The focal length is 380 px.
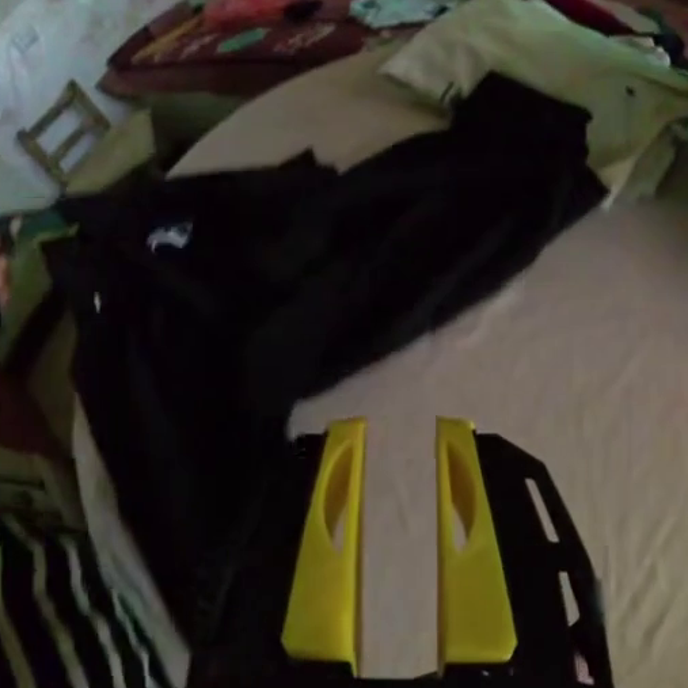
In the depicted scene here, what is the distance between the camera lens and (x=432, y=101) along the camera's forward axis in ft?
1.505

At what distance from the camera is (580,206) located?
33.9cm

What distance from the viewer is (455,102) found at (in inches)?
16.96

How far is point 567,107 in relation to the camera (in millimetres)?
363

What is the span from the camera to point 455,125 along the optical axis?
16.56 inches
